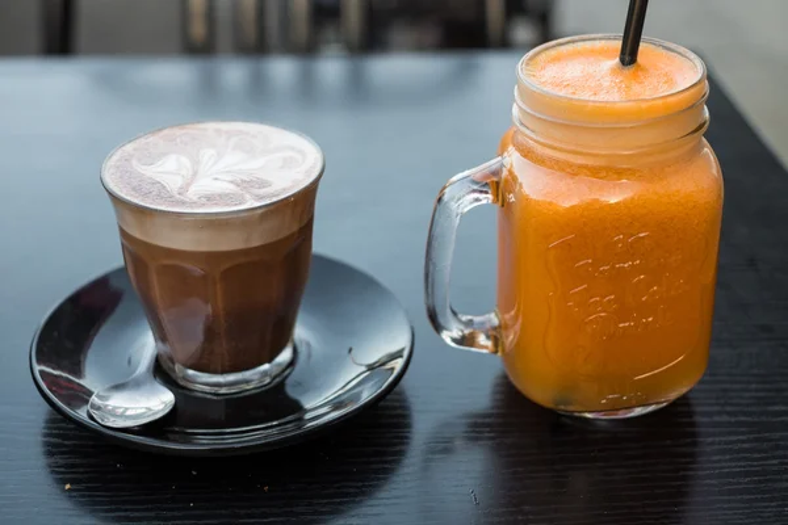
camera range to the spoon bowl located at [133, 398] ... 22.5 inches
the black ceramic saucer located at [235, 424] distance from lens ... 22.3 inches
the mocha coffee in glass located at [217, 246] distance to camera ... 22.1 inches
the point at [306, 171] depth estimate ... 23.2 inches
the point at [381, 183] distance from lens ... 29.9 inches
